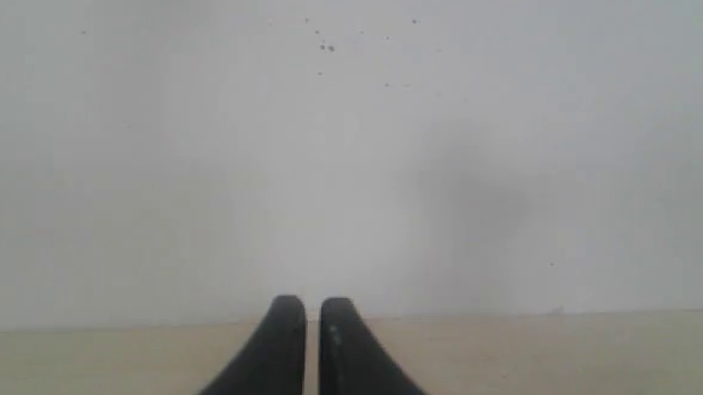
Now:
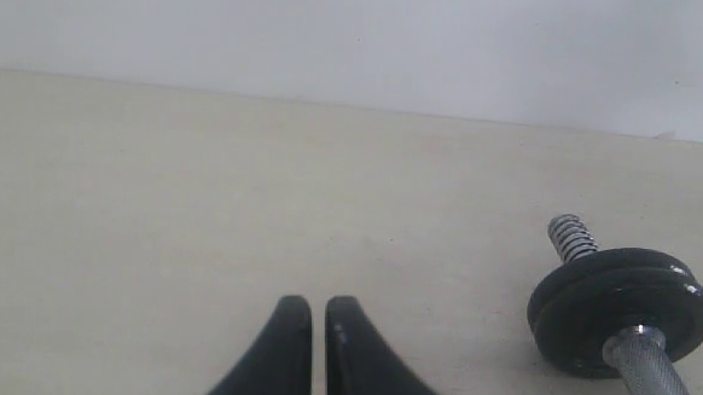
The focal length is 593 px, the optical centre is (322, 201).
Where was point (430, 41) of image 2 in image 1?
[332, 260]
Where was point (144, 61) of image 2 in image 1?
[61, 321]
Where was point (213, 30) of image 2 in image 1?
[128, 282]
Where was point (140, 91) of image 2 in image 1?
[58, 352]
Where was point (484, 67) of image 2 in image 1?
[384, 274]
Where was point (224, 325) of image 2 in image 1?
out of view
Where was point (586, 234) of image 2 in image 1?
out of view
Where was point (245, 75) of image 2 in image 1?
[164, 317]
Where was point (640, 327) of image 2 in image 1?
out of view
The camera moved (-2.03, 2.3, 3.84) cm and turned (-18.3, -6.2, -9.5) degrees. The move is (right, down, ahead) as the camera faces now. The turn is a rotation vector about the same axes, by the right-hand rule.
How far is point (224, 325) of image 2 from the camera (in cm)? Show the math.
Match in image 1: out of view, so can't triangulate
Depth ≈ 34.3 cm
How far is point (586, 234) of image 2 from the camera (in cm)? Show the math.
Match in image 1: out of view, so can't triangulate
Depth ≈ 34.2 cm
